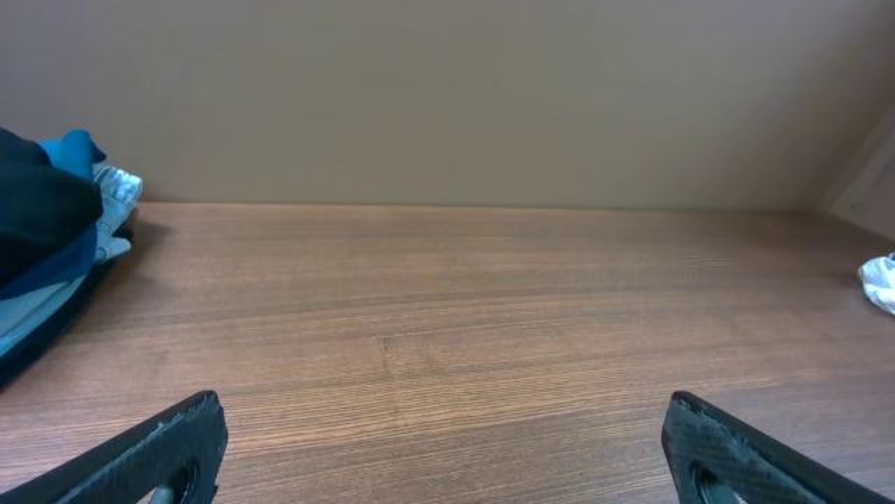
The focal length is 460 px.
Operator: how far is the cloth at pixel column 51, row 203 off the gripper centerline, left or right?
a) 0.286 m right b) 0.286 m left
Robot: b
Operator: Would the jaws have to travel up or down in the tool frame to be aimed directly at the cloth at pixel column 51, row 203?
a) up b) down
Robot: b
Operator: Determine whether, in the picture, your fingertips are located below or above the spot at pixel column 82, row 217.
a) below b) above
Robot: a
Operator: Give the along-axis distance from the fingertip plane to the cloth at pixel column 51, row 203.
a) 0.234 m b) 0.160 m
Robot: a
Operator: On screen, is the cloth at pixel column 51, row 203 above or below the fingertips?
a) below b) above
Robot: b
